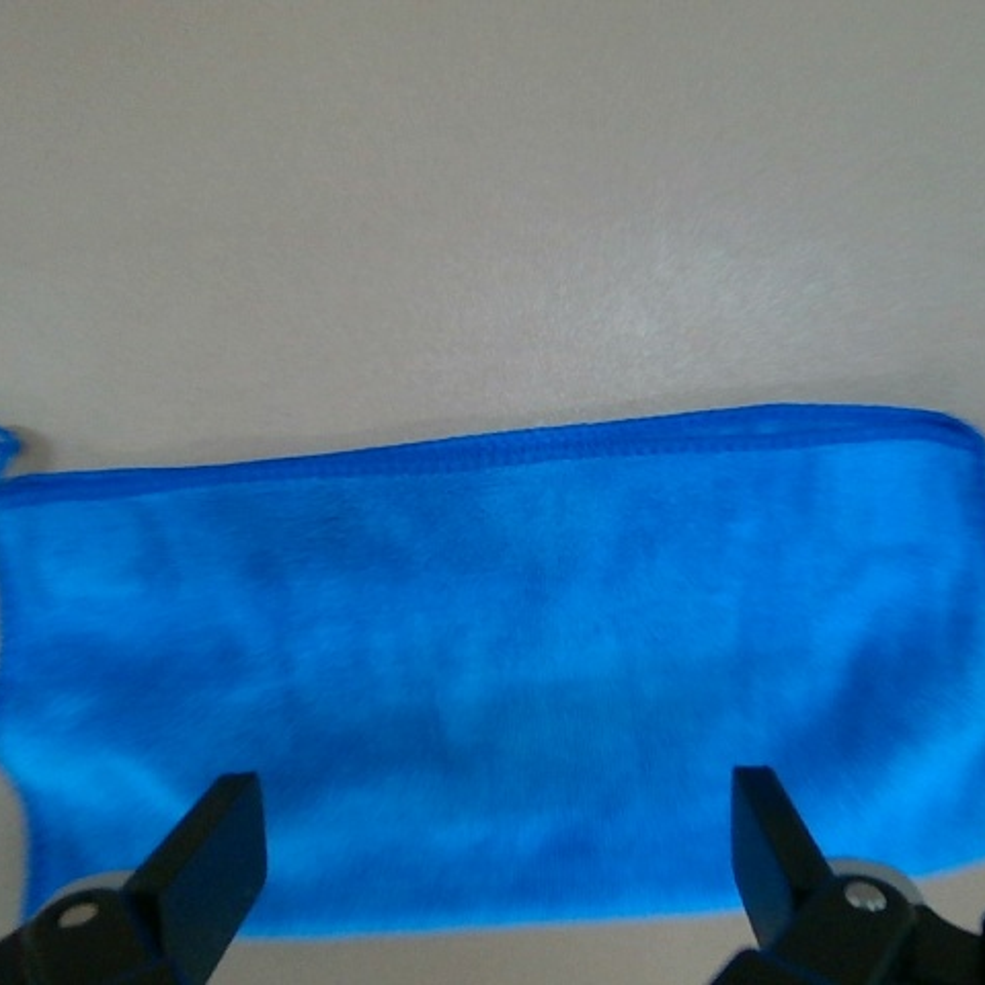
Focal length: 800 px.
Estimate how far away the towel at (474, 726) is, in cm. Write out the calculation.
Actual size ~ 14.7 cm
Opposite edges: (469, 438), (478, 926)
Size in pixels = sqrt((478 - 469)**2 + (926 - 438)**2) = 488 px
Distance from the camera = focal length * actual size / size in pixels = 800 * 14.7 / 488 = 24.1 cm
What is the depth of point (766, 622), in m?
0.23
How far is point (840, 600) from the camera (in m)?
0.23
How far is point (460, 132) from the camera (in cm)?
21.9
